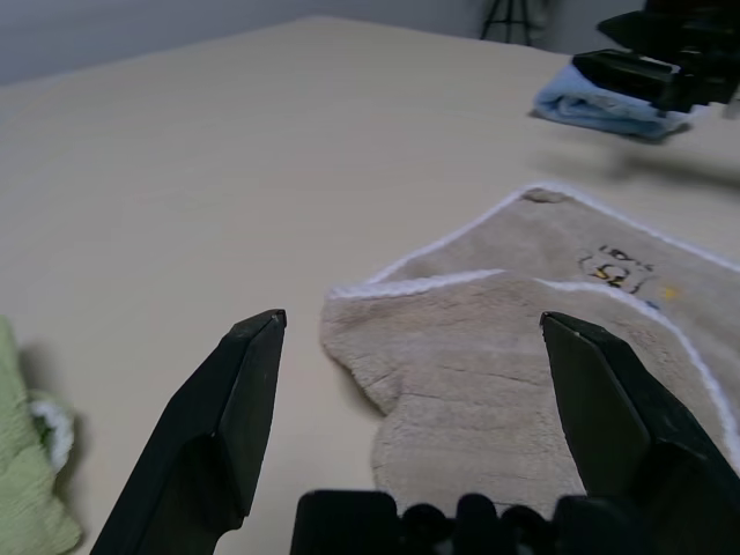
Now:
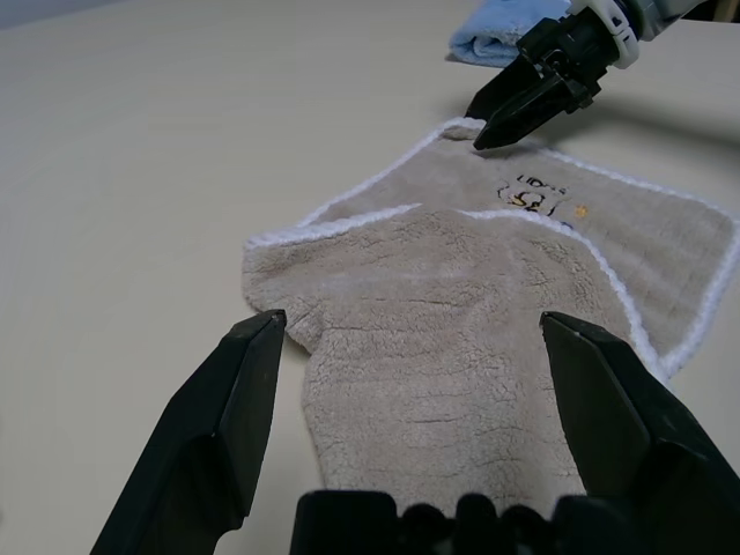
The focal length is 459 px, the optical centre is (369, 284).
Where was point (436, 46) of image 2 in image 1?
[521, 103]
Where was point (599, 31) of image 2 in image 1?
moved
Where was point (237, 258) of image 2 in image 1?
[317, 304]
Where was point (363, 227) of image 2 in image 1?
[443, 288]
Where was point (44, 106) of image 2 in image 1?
[149, 135]
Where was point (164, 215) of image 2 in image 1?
[250, 252]
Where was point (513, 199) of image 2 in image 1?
[596, 271]
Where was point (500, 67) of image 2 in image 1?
[585, 127]
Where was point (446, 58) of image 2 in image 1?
[529, 114]
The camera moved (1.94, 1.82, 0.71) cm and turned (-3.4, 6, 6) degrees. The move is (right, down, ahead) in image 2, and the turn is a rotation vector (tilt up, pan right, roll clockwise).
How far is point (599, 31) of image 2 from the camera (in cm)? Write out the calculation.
Match in image 1: it moved, so can't triangulate
Estimated depth ≈ 34.1 cm
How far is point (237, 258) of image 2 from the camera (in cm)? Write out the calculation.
Match in image 1: (317, 304)
Lens distortion: small
Without the rotation = (317, 304) rotated by (3.4, -6, -6) degrees = (269, 285)
Disparity in x = 269 - 237 = 32 px
Pixels from centre = 269 - 369 = -100 px
Depth = (focal length · move right - pixels from centre · move ahead) / disparity = (459 · 1.94 - (-100) · 0.71) / 32 = (890.46 - (-71)) / 32 = 961.46 / 32 = 30.0 cm
